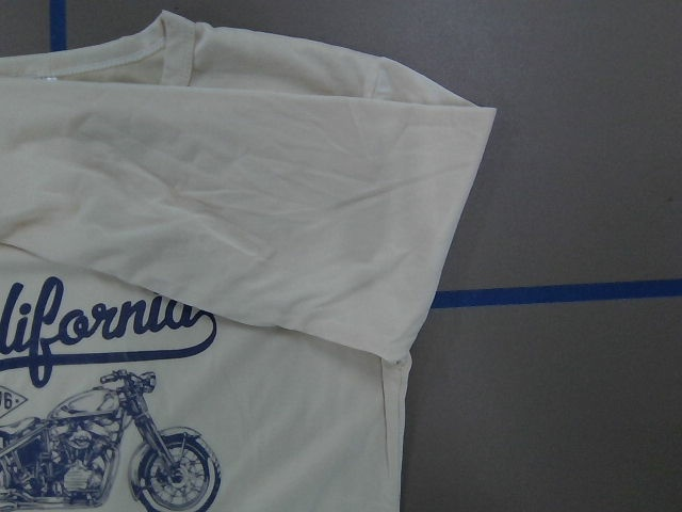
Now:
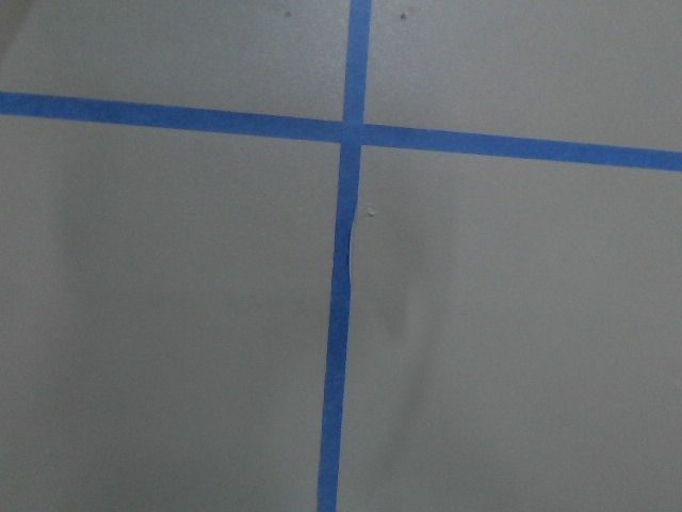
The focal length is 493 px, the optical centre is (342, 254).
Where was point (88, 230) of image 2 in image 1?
[535, 383]
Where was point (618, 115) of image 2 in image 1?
out of view
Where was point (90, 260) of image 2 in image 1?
[538, 406]
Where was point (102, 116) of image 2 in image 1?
[534, 294]
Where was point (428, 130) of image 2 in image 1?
out of view
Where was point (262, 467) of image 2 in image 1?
out of view
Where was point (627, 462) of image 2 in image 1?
out of view
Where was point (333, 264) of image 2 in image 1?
out of view
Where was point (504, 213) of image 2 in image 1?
out of view
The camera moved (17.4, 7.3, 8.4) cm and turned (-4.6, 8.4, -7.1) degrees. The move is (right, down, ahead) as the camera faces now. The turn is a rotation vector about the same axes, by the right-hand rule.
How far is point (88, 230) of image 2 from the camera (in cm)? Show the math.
In image 1: (535, 383)
Lens distortion: small
Without the rotation = (535, 383) rotated by (4.6, -8.4, 7.1) degrees = (439, 354)
Shift in x = 439 − 88 = 351 px
Pixels from centre = 439 − 342 = 97 px
Depth = (focal length × move right − pixels from centre × move ahead) / shift = (493 × 17.4 − 97 × 8.4) / 351 = (8578.2 − 814.8) / 351 = 7763.4 / 351 = 22.1 cm
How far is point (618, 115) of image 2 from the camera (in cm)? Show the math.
In image 1: out of view, so can't triangulate
Estimated depth ≈ 25.1 cm
